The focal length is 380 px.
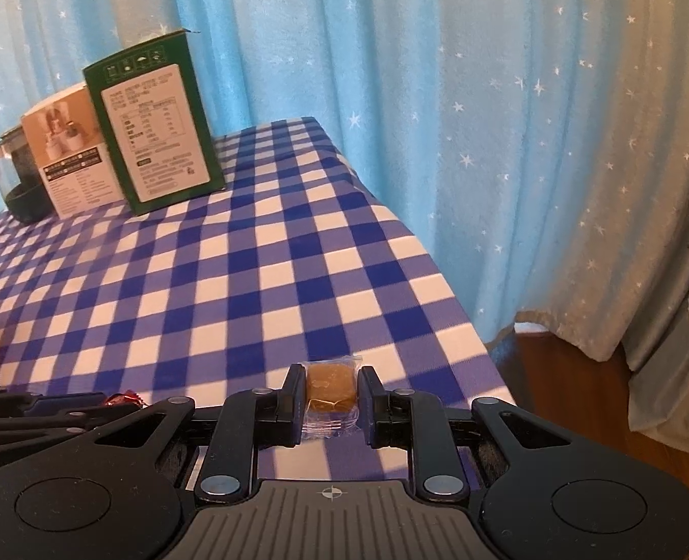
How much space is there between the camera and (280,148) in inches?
20.81

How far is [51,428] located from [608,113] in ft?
3.260

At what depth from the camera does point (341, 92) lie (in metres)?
0.672

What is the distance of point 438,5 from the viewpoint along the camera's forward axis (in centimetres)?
52.8

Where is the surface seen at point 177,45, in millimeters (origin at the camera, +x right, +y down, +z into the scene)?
(-176, -251, 323)

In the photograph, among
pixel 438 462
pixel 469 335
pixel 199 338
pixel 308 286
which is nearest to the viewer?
pixel 438 462

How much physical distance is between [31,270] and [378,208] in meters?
0.440

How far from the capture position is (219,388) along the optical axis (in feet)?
0.759

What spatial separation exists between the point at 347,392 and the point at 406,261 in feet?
0.644

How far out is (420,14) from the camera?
540mm

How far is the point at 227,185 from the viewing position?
1.487 ft

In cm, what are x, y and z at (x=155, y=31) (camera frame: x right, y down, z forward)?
(-32.2, -43.3, 49.9)

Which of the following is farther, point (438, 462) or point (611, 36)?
point (611, 36)

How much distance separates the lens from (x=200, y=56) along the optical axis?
598mm

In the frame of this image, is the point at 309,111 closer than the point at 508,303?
Yes

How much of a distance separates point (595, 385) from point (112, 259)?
126.4 cm

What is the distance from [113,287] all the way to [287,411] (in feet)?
1.017

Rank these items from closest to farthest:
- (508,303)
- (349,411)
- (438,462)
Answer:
(438,462), (349,411), (508,303)

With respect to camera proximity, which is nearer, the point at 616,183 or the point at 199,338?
the point at 199,338

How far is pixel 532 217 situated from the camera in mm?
808

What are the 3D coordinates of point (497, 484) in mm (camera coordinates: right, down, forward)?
(27, 35, 55)

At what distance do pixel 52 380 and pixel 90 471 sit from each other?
27.7cm

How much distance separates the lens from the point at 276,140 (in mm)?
563
